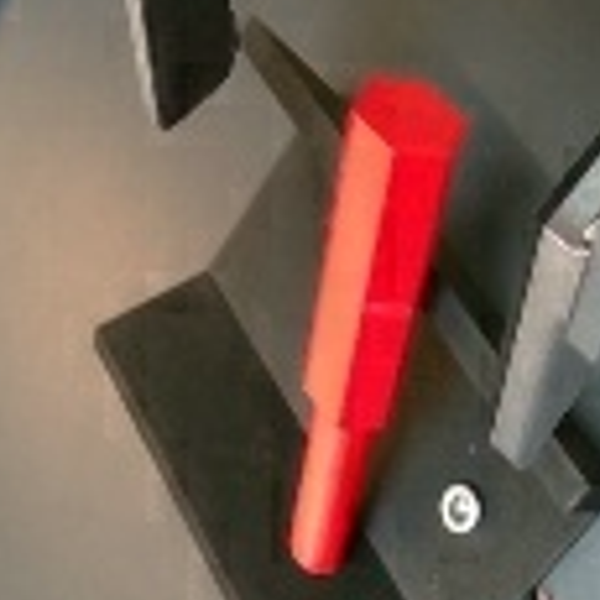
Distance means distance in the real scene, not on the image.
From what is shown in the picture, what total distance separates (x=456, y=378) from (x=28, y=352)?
0.553 ft

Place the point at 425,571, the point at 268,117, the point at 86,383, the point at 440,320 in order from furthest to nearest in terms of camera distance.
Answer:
the point at 86,383
the point at 268,117
the point at 425,571
the point at 440,320

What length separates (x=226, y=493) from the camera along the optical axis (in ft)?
0.727

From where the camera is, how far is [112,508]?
0.911 ft

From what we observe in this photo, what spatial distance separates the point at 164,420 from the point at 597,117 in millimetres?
131

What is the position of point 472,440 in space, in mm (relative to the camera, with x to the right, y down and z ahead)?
(45, 28, 212)

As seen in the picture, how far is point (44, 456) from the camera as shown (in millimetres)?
296

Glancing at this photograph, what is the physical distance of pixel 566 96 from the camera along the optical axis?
0.219 meters

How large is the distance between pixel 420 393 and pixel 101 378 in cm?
12.1

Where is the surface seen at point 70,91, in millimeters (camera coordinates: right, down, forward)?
(-85, -58, 309)

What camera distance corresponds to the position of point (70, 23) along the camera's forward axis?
31.2 cm

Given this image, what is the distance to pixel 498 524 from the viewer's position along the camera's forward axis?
20.7cm

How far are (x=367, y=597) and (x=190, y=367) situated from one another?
7.2 centimetres

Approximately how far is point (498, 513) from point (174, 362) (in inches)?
3.84

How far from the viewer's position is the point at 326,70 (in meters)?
0.256

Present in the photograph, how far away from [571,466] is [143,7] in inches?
4.15

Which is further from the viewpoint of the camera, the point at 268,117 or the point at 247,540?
the point at 268,117

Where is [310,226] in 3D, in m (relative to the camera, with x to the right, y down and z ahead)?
(0.003, -0.016, 0.243)

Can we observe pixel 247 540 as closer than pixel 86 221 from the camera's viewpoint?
Yes

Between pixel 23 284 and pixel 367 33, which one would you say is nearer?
pixel 367 33

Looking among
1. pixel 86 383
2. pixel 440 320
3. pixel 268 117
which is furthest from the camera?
pixel 86 383

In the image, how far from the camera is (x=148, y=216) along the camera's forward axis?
0.930 ft

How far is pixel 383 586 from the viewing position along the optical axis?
0.217 m
